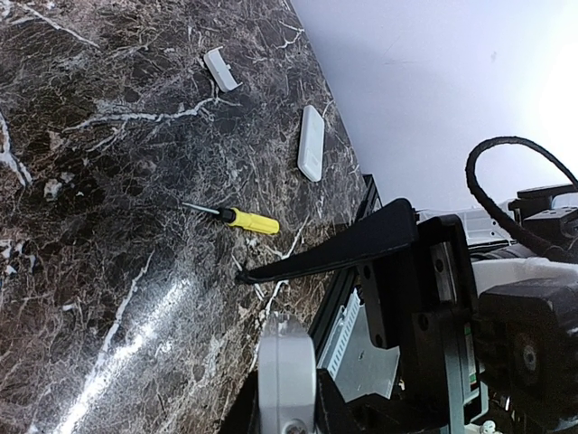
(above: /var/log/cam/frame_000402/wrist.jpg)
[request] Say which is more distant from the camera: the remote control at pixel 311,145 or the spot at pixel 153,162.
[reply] It would be the remote control at pixel 311,145.
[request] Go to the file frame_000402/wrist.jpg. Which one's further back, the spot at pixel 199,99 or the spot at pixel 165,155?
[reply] The spot at pixel 199,99, I'd say.
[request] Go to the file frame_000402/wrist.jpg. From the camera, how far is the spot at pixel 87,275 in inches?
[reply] 7.5 in from the camera.
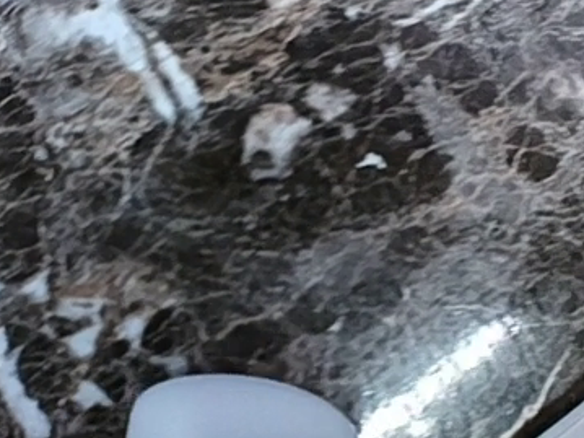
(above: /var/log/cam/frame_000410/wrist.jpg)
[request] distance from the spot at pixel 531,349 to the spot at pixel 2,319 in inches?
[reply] About 4.9 in.
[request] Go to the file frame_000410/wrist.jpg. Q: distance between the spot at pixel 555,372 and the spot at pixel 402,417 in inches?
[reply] Best guess: 1.9 in.
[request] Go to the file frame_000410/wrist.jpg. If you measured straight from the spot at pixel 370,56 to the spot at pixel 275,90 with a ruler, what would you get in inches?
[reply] About 1.0 in apart.
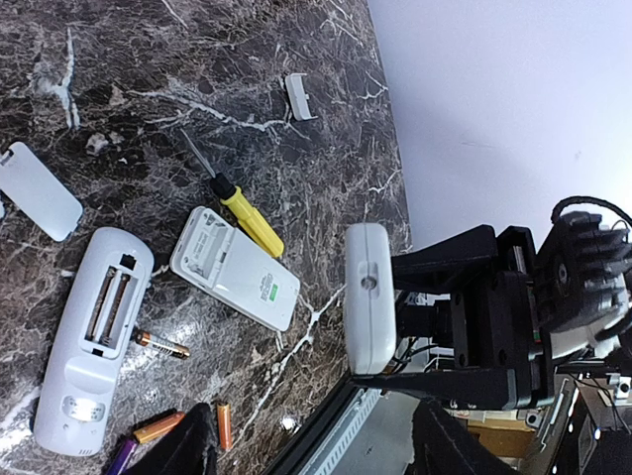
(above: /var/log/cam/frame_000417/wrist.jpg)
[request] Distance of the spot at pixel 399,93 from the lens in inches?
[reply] Approximately 28.5 in.
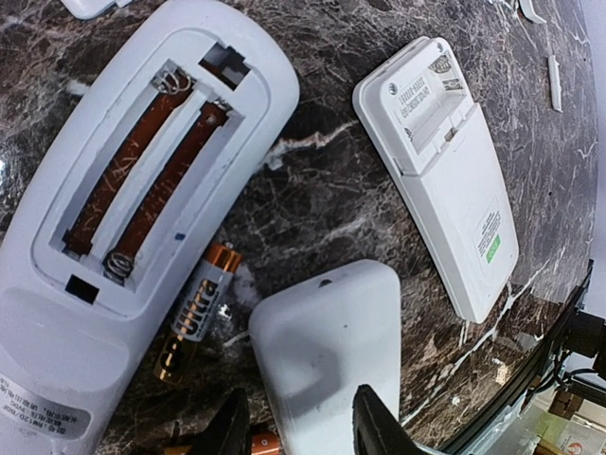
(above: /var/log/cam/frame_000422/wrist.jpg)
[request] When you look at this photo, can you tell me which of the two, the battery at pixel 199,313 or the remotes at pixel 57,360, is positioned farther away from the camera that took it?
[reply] My answer is the battery.
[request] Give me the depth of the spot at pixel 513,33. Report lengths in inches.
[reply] Estimated at 6.4 in.
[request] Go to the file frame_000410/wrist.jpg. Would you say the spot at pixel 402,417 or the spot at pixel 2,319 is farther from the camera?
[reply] The spot at pixel 402,417 is the farther one.
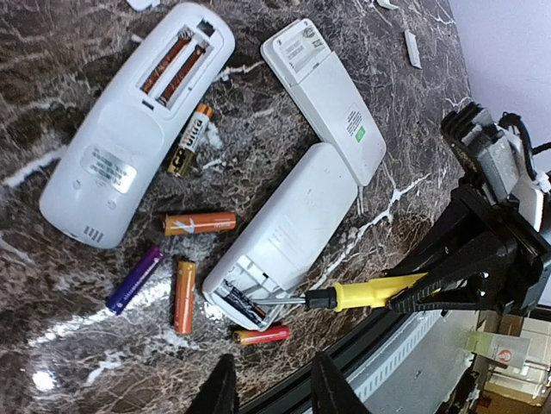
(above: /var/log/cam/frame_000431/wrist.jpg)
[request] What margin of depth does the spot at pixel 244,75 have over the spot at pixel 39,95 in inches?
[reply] Estimated 2.8 in.
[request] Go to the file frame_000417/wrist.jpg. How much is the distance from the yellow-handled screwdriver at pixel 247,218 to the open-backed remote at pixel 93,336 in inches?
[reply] Around 6.1 in.
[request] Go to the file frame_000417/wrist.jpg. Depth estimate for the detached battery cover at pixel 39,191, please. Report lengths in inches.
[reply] Maybe 5.6 in.
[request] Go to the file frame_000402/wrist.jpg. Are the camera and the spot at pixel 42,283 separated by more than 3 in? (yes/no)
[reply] Yes
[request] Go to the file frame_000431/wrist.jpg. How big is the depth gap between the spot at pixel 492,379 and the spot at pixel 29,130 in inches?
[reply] Something like 125.7 in.
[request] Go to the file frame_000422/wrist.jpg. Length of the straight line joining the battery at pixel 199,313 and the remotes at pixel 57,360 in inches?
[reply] 1.5 in
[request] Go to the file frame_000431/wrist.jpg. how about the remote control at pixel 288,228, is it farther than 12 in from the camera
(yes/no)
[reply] No
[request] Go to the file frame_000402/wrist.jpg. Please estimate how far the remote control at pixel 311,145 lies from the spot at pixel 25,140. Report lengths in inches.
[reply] approx 15.7 in
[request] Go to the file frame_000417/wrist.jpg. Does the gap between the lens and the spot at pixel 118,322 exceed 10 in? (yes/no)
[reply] No
